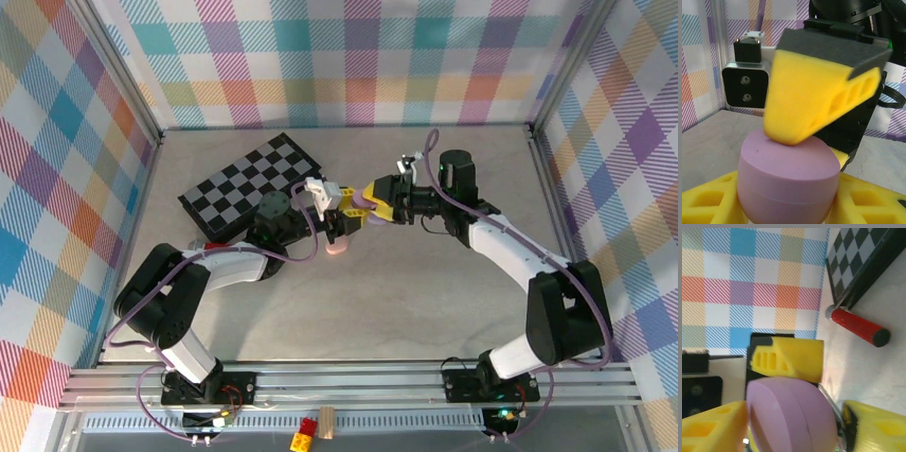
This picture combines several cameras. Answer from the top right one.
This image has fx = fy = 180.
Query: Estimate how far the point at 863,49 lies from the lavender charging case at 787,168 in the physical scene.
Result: 2.5 inches.
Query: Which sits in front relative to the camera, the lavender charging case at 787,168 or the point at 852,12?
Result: The lavender charging case at 787,168.
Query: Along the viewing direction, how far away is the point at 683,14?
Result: 21.2 inches.
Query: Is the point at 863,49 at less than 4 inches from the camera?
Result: Yes.
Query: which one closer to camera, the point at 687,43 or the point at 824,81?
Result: The point at 824,81.
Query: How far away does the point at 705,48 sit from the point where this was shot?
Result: 25.4 inches.
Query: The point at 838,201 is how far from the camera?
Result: 2.4 inches.
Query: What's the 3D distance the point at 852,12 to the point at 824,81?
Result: 5.1 inches.
